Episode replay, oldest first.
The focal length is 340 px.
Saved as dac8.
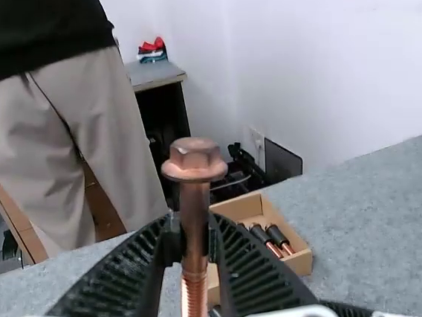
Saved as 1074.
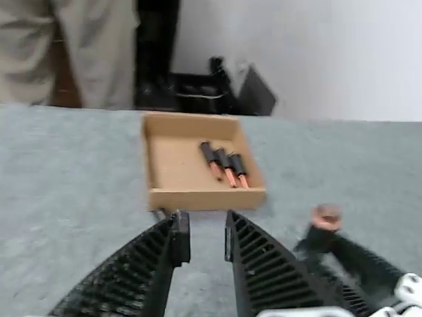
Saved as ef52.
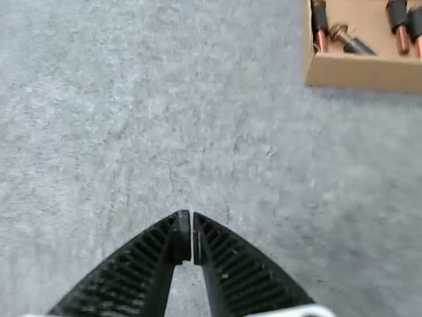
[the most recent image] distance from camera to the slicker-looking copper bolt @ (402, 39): 32.8 centimeters.
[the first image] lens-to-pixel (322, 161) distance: 127.6 centimeters.
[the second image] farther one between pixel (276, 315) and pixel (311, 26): Pixel (311, 26).
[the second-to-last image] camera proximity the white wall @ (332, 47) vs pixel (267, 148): Pixel (267, 148).
